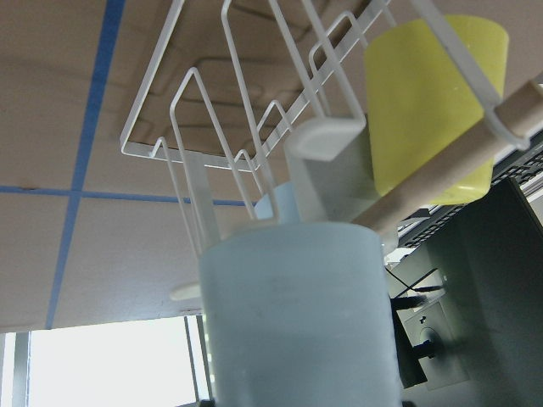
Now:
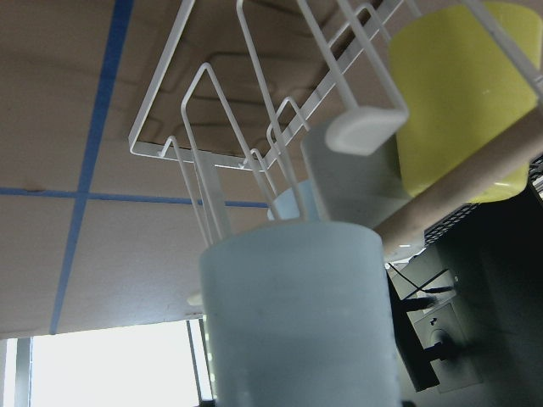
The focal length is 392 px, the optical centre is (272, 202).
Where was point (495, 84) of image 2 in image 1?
[458, 93]
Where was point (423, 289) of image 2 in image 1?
[413, 288]
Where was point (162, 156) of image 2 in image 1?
[152, 156]
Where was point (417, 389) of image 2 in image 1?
[405, 386]
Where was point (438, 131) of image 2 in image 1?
[405, 137]
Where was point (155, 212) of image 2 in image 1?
[148, 210]
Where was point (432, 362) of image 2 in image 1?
[420, 360]
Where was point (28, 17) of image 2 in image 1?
[21, 24]
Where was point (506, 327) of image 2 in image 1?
[491, 326]
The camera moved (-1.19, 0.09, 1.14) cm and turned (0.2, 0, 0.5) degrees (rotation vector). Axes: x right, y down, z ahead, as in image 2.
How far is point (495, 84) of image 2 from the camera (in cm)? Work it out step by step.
In image 1: (458, 93)
Lens distortion: small
Corrected for the turn = (458, 93) rotated by (-0.2, 0, -0.5) degrees = (457, 93)
Shift in x = 457 − 495 = -38 px
Pixels from centre = 457 − 272 = 185 px
Depth = (focal length × move right − pixels from centre × move ahead) / shift = (392 × (-1.19) − 185 × 1.14) / (-38) = (-466.48 − 210.9) / (-38) = -677.38 / (-38) = 17.8 cm
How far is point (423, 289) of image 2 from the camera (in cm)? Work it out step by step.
In image 1: (413, 288)
Lens distortion: small
Corrected for the turn = (413, 288) rotated by (-0.2, 0, -0.5) degrees = (414, 288)
Shift in x = 414 − 423 = -9 px, too small to triangulate
Depth ≈ 68.5 cm
